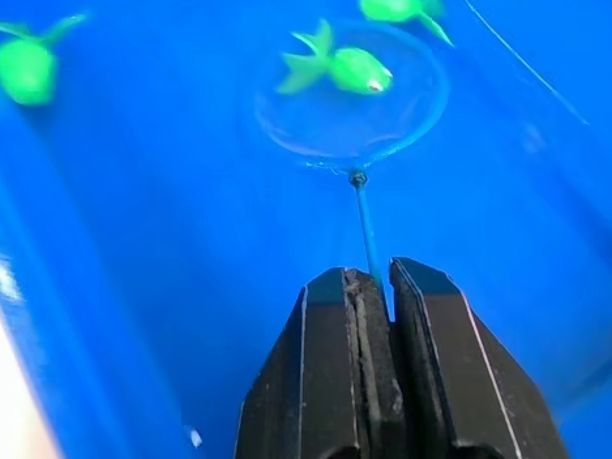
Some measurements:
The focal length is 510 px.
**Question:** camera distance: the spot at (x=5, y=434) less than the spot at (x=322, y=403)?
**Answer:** No

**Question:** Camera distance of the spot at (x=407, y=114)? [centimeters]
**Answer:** 18.6

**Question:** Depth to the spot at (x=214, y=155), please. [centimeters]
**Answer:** 17.9

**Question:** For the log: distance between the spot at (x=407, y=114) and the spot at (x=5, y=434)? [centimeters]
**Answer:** 16.3

